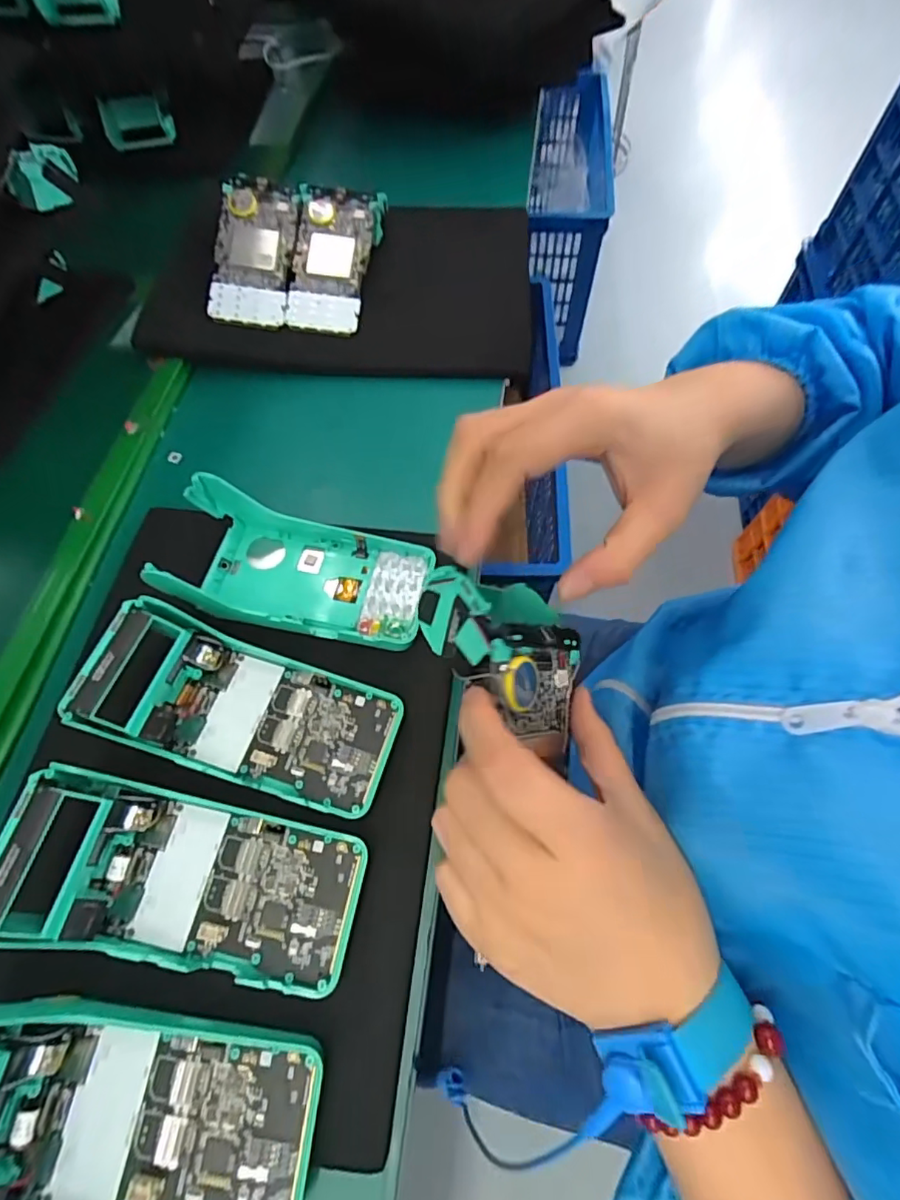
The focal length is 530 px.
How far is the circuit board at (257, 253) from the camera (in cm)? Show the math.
Endpoints: (263, 180), (244, 326)
Real size ≈ 13.4 cm
Apparent size = √((263 - 244)² + (326 - 180)²) = 147 px
Depth = focal length · real size / apparent size = 530 · 13.4 / 147 = 48.3 cm
